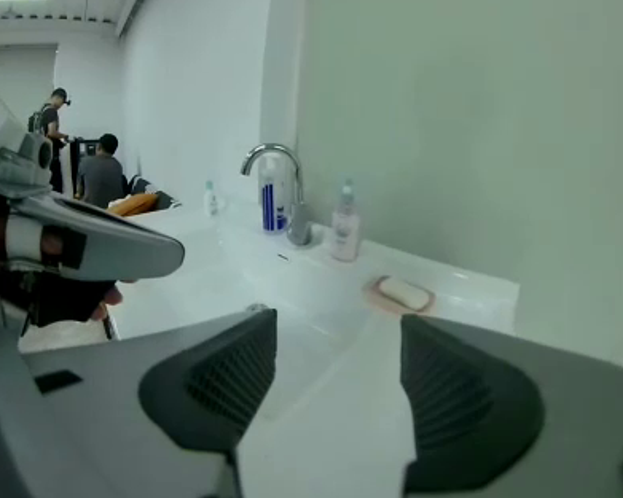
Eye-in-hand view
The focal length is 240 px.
(1) Which of the surface at (534, 145) and the surface at (263, 373) is at the greater distance from the camera?
Solution: surface at (534, 145)
(2) Which of the surface at (278, 97) and the surface at (365, 66) is the camera farther from?
Solution: surface at (278, 97)
(3) Camera-wise, the surface at (220, 148) or the surface at (431, 137), which is closer?
Solution: surface at (431, 137)
(4) How far is the surface at (278, 97) away from the surface at (263, 373) (millimeters)?
Solution: 832
(5) the depth at the surface at (386, 258) (millimeters)?
Solution: 526
(6) How far is it from the surface at (431, 137) over to the surface at (220, 148) (millimeters)?
Solution: 792
